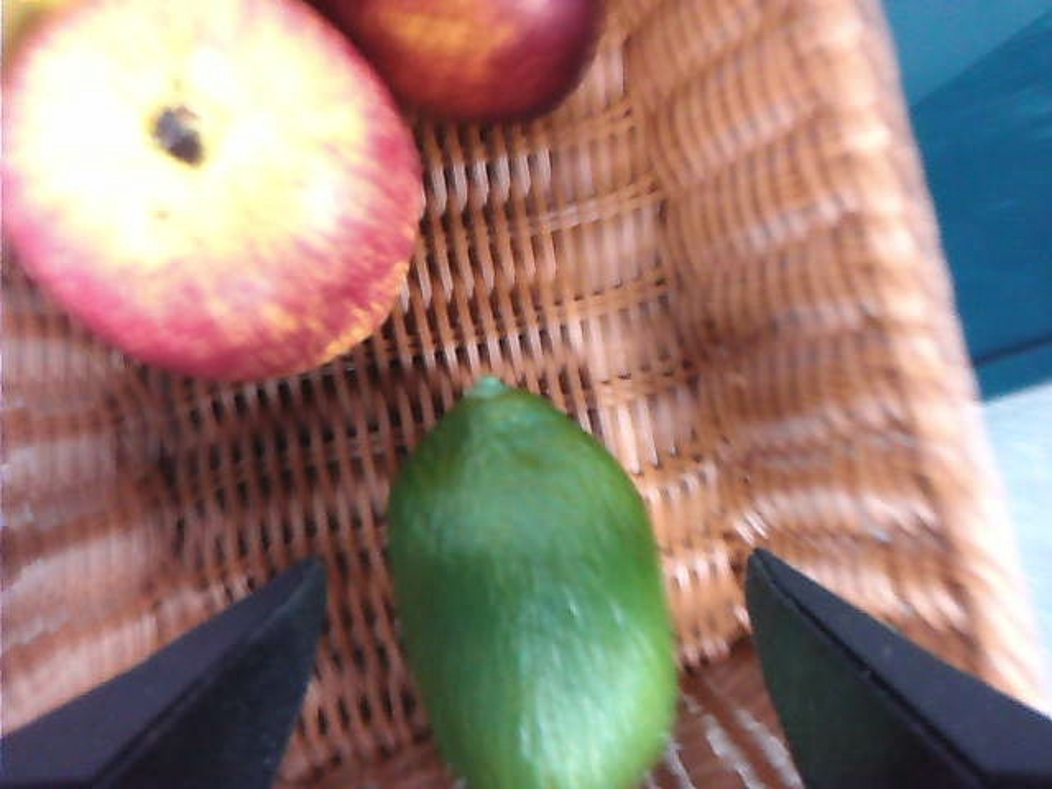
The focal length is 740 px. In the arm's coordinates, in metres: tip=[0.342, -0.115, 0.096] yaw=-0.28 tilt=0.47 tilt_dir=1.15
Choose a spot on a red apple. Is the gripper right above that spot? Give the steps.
Red apple: pixel (214, 196)
Spot straight below the gripper: (539, 567)
Gap right in the picture: about -0.052 m
Gap up in the picture: about 0.061 m
Picture right, in the arm's axes = (cos(yaw), sin(yaw)) = (cos(-0.28), sin(-0.28)) = (0.961, -0.276)
Picture up, in the arm's axes = (-sin(yaw), cos(yaw)) = (0.276, 0.961)
Move = gap right * picture right + gap up * picture up = -0.052 * (0.961, -0.276) + 0.061 * (0.276, 0.961) = (-0.033, 0.073) m
New position = tip + move = (0.342, -0.115) + (-0.033, 0.073) = (0.309, -0.042) m
Length of the move = sqrt((-0.033)^2 + 0.073^2) = 0.080 m
Lined up (within 0.02 m)? 0.080 >= 0.02, so no
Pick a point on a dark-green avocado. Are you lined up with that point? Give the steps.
Dark-green avocado: pixel (535, 617)
Spot straight below the gripper: (539, 567)
Gap right in the picture: about -0.001 m
Gap up in the picture: about -0.009 m
Picture right, in the arm's axes = (cos(yaw), sin(yaw)) = (cos(-0.28), sin(-0.28)) = (0.961, -0.276)
Picture up, in the arm's axes = (-sin(yaw), cos(yaw)) = (0.276, 0.961)
Move = gap right * picture right + gap up * picture up = -0.001 * (0.961, -0.276) + (-0.009) * (0.276, 0.961) = (-0.003, -0.008) m
New position = tip + move = (0.342, -0.115) + (-0.003, -0.008) = (0.339, -0.123) m
Length of the move = sqrt((-0.003)^2 + (-0.008)^2) = 0.009 m
Lined up (within 0.02 m)? 0.009 < 0.02, so yes
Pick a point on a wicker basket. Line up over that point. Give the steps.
Wicker basket: pixel (692, 255)
Spot straight below the gripper: (539, 567)
Gap right in the picture: about 0.042 m
Gap up in the picture: about 0.071 m
Picture right, in the arm's axes = (cos(yaw), sin(yaw)) = (cos(-0.28), sin(-0.28)) = (0.961, -0.276)
Picture up, in the arm's axes = (-sin(yaw), cos(yaw)) = (0.276, 0.961)
Move = gap right * picture right + gap up * picture up = 0.042 * (0.961, -0.276) + 0.071 * (0.276, 0.961) = (0.060, 0.057) m
New position = tip + move = (0.342, -0.115) + (0.060, 0.057) = (0.402, -0.058) m
Length of the move = sqrt(0.060^2 + 0.057^2) = 0.083 m
Lined up already (within 0.02 m)? 0.083 >= 0.02, so no
